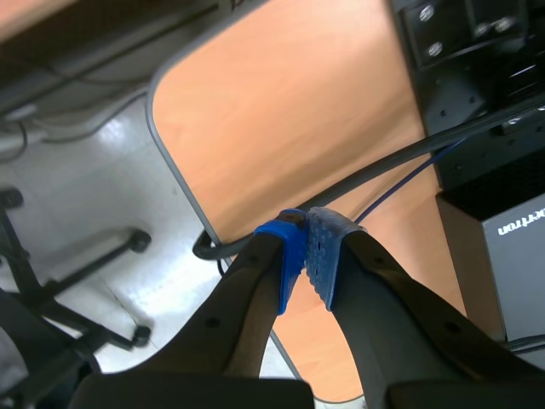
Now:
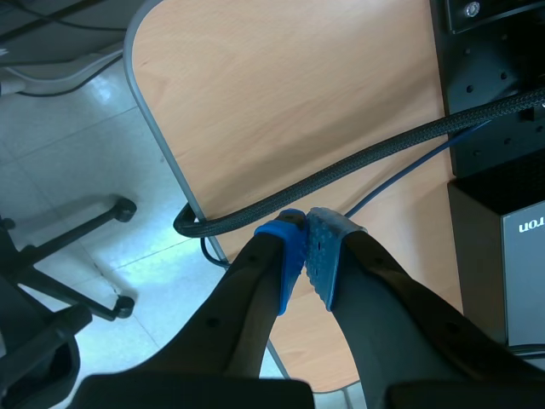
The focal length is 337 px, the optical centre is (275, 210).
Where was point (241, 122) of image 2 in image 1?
[247, 156]
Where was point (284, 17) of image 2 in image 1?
[278, 67]
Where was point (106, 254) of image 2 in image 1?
[125, 285]
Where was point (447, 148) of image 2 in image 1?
[431, 164]
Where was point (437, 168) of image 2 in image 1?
[424, 183]
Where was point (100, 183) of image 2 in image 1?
[117, 218]
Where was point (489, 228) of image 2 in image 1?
[473, 233]
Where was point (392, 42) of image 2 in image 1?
[371, 79]
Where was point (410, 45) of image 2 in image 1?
[387, 81]
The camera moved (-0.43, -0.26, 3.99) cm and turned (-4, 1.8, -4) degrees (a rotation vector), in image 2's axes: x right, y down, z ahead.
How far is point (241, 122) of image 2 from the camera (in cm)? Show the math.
Match in image 1: (247, 156)
Lens distortion: small
Corrected for the turn = (247, 156) rotated by (4, -1.8, 4) degrees = (241, 129)
Shift in y = 129 - 122 = 7 px, too small to triangulate
Depth ~ 28.5 cm
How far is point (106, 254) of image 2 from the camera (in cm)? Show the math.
Match in image 1: (125, 285)
Lens distortion: small
Corrected for the turn = (125, 285) rotated by (4, -1.8, 4) degrees = (110, 251)
Shift in x = 110 - 106 = 4 px, too small to triangulate
Depth ~ 119.8 cm
